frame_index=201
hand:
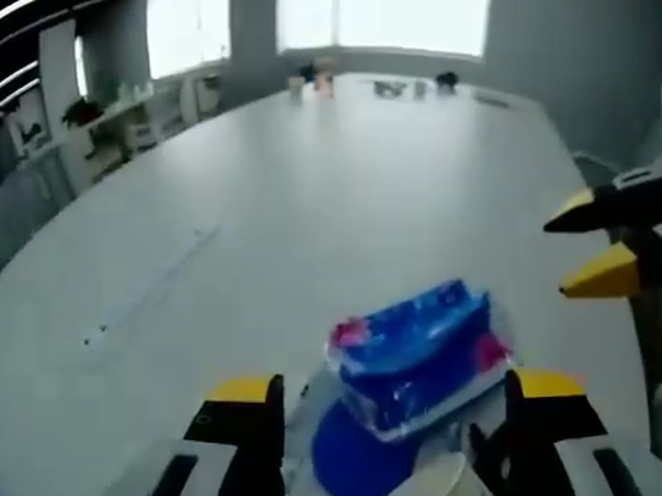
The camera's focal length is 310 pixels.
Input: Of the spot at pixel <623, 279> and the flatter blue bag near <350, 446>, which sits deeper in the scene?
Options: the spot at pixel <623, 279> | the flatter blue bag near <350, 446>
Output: the flatter blue bag near <350, 446>
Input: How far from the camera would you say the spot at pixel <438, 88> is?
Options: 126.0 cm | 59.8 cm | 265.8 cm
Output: 126.0 cm
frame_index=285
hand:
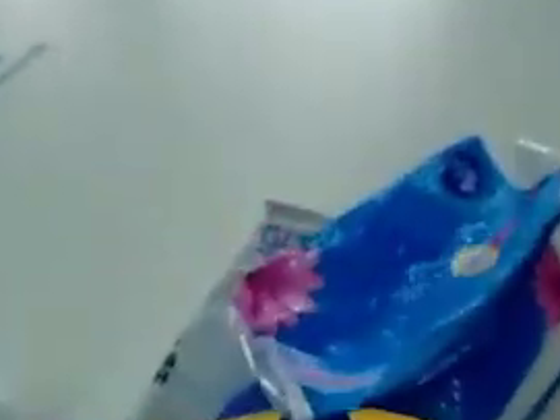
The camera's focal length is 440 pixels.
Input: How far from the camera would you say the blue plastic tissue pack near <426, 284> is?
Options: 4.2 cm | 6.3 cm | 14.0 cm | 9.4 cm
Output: 14.0 cm
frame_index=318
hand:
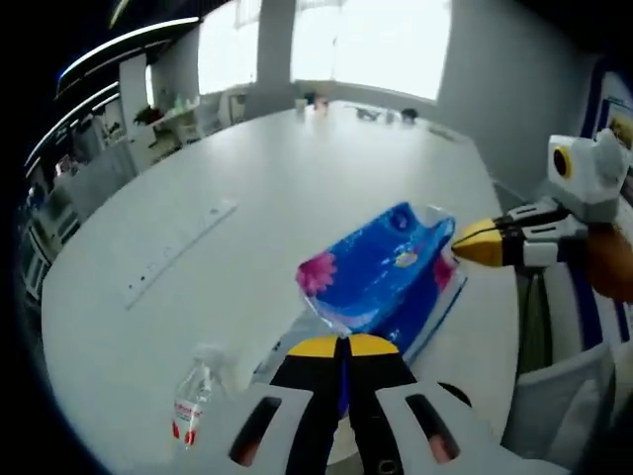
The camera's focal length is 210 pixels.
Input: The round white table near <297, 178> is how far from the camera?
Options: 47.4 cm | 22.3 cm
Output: 47.4 cm
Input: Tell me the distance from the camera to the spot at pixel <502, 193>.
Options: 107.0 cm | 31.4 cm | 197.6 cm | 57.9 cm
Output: 107.0 cm
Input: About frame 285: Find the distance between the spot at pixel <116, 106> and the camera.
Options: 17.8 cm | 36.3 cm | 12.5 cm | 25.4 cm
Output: 25.4 cm
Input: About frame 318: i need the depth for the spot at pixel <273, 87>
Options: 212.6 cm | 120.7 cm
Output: 212.6 cm
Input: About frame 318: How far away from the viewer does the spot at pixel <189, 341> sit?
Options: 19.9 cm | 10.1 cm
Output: 19.9 cm
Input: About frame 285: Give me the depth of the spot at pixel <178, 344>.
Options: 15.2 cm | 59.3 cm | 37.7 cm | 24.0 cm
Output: 15.2 cm
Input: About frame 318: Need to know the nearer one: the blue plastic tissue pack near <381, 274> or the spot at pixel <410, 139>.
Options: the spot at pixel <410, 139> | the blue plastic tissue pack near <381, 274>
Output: the blue plastic tissue pack near <381, 274>
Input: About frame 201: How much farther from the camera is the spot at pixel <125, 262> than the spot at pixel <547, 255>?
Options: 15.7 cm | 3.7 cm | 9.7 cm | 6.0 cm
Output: 6.0 cm
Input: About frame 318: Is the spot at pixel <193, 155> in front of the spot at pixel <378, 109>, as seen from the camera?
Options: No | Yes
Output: Yes
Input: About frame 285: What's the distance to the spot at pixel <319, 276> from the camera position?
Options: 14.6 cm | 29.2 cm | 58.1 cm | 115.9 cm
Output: 14.6 cm
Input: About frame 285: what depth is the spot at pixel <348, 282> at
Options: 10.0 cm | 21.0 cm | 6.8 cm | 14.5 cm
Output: 14.5 cm
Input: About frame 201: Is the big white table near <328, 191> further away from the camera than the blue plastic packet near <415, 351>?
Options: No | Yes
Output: Yes
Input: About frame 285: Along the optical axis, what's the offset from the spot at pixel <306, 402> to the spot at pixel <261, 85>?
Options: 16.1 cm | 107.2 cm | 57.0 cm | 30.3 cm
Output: 16.1 cm
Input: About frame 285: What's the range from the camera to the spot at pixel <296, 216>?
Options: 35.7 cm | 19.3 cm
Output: 19.3 cm
